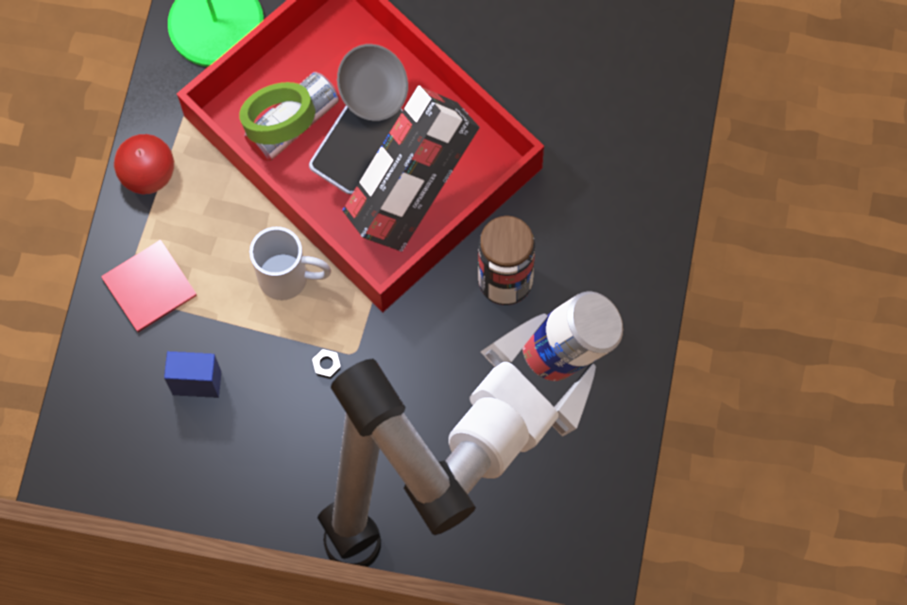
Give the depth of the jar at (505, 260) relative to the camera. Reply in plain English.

The jar at (505, 260) has a depth from the camera of 2.58 m.

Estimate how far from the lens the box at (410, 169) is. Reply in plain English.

The range from the camera to the box at (410, 169) is 2.64 m.

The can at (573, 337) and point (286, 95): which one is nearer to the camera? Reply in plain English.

Measured from the camera, the closer of the can at (573, 337) and point (286, 95) is the can at (573, 337).

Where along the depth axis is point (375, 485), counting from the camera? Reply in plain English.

The distance between the lens and point (375, 485) is 2.65 m.

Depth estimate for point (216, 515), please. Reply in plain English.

The distance from the camera to point (216, 515) comes out to 2.64 m.

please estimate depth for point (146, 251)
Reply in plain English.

The distance from the camera to point (146, 251) comes out to 2.75 m.

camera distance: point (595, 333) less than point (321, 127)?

yes

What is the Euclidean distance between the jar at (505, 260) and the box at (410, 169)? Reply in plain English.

distance from the jar at (505, 260) to the box at (410, 169) is roughly 0.18 m

